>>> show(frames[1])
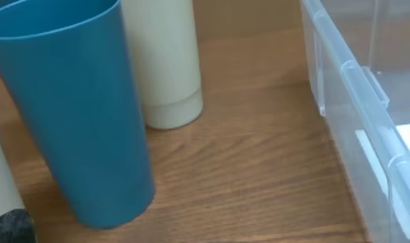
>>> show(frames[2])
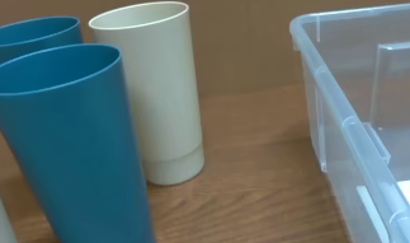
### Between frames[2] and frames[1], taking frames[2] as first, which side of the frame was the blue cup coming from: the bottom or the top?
the bottom

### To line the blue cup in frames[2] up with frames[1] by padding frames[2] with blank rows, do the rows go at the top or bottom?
bottom

